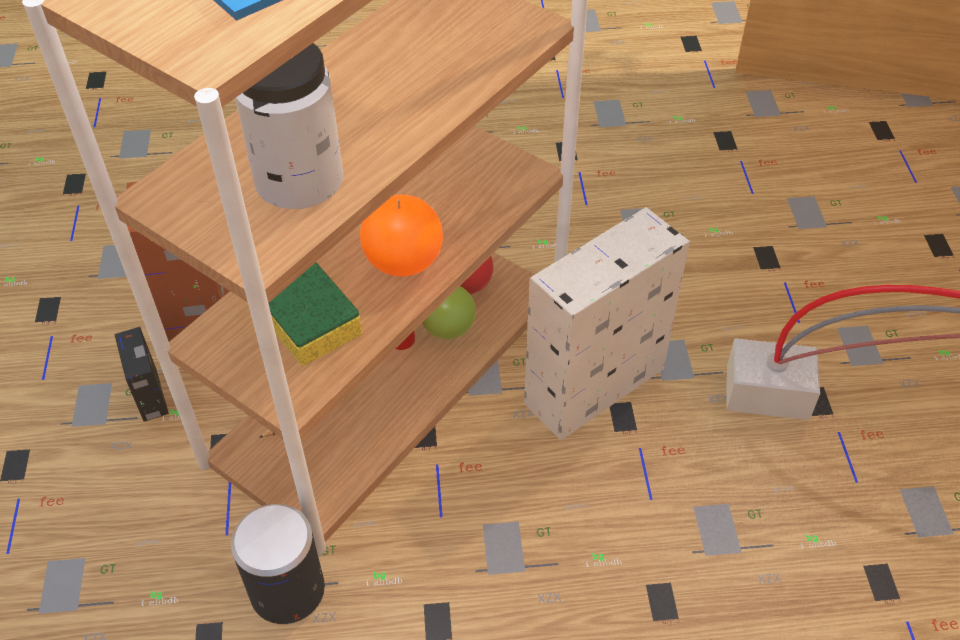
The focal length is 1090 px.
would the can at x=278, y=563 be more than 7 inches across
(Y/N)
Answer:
N
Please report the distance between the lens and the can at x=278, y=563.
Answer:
38.7 inches
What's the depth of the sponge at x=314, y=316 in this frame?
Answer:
39.4 inches
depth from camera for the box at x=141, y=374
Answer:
45.6 inches
